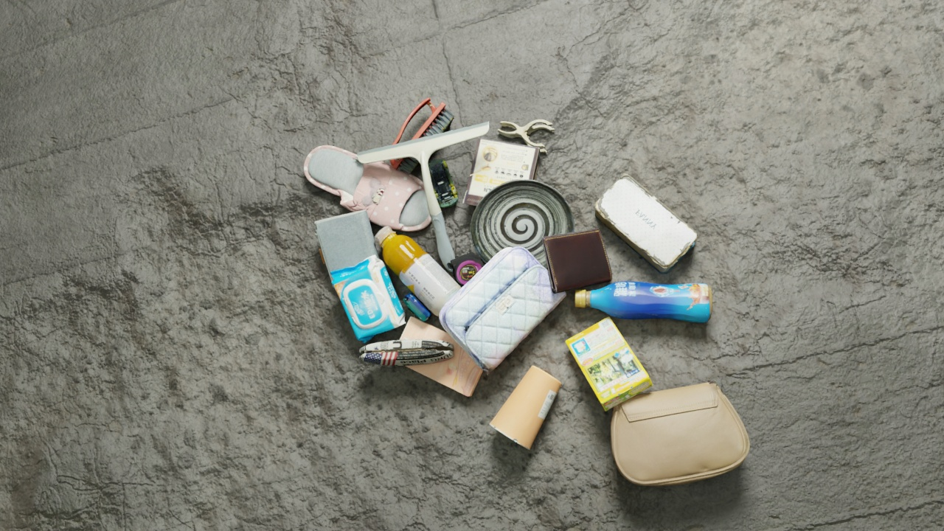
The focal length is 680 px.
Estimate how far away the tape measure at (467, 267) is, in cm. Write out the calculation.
Opposite edges: (453, 277), (477, 255)
Real size across the view ≈ 5.8 cm
Size in the image = sqrt((477 - 453)^2 + (277 - 255)^2) = 33 px
Distance from the camera = focal length * real size / size in the image = 680 * 5.8 / 33 = 119.5 cm
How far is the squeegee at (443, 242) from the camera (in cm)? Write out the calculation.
Opposite edges: (444, 132), (444, 265)
Real size across the view ≈ 23.3 cm
Size in the image = 265 - 132 = 133 px
Distance from the camera = focal length * real size / size in the image = 680 * 23.3 / 133 = 119.1 cm
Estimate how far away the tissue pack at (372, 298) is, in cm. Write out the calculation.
Opposite edges: (355, 265), (384, 332)
Real size across the view ≈ 12.9 cm
Size in the image = sqrt((384 - 355)^2 + (332 - 265)^2) = 73 px
Distance from the camera = focal length * real size / size in the image = 680 * 12.9 / 73 = 120.2 cm
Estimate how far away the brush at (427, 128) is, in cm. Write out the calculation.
Opposite edges: (444, 103), (391, 167)
Real size across the view ≈ 15.2 cm
Size in the image = sqrt((444 - 391)^2 + (167 - 103)^2) = 83 px
Distance from the camera = focal length * real size / size in the image = 680 * 15.2 / 83 = 124.5 cm
